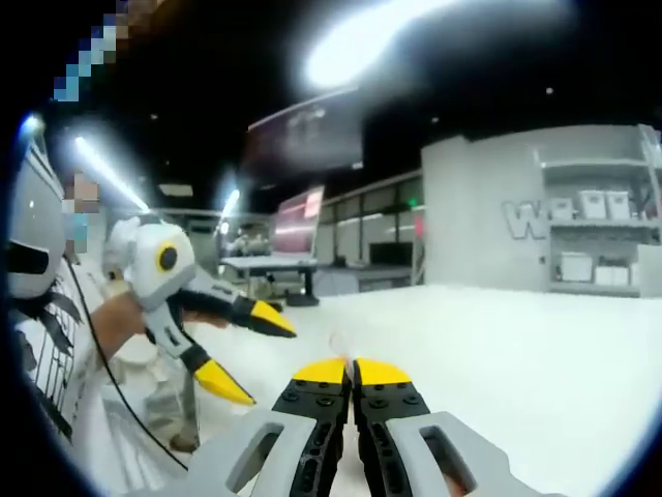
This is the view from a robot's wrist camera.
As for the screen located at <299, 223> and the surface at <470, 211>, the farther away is the surface at <470, 211>.
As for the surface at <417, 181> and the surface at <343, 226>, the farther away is the surface at <343, 226>.
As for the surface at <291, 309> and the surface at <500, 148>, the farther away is the surface at <500, 148>.
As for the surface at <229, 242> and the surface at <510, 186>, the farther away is the surface at <229, 242>.
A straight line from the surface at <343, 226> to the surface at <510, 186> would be 3.61 m long.
